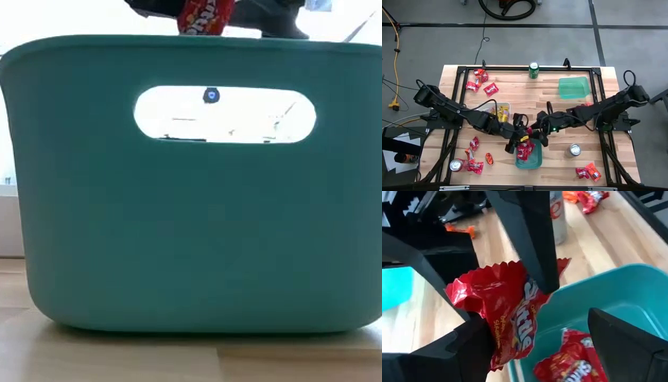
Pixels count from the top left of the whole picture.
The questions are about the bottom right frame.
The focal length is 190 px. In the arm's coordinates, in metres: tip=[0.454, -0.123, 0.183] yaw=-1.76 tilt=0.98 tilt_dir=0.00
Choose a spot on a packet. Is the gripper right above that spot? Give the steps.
Packet: pixel (501, 315)
Where the gripper would land: (545, 317)
Gap right in the image ≈ -0.016 m
Gap up in the image ≈ -0.008 m
Image right, in the arm's axes = (cos(yaw), sin(yaw)) = (cos(-1.76), sin(-1.76)) = (-0.188, -0.982)
Image up, in the arm's axes = (-sin(yaw), cos(yaw)) = (0.982, -0.188)
Move = gap right × image right + gap up × image up = -0.016 × (-0.188, -0.982) + (-0.008) × (0.982, -0.188) = (-0.005, 0.017) m
Goal = tip + move = (0.454, -0.123) + (-0.005, 0.017) = (0.449, -0.106) m
Distance to move = √((-0.005)² + 0.017²) = 0.018 m
Lined up (within 0.02 m)? 0.018 < 0.02, so yes
